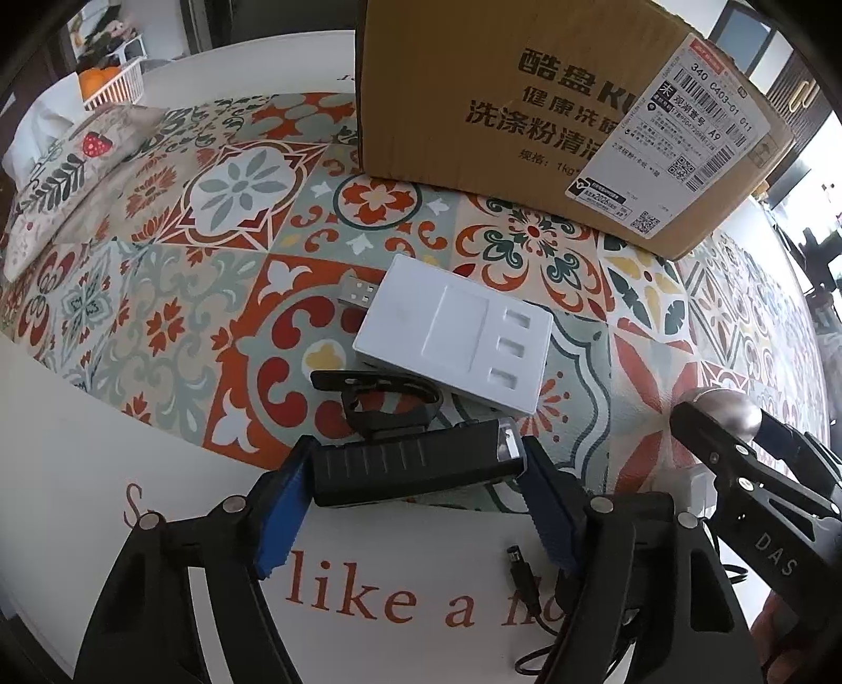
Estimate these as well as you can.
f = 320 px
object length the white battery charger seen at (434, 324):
90 millimetres
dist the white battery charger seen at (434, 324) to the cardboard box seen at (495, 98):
108 millimetres
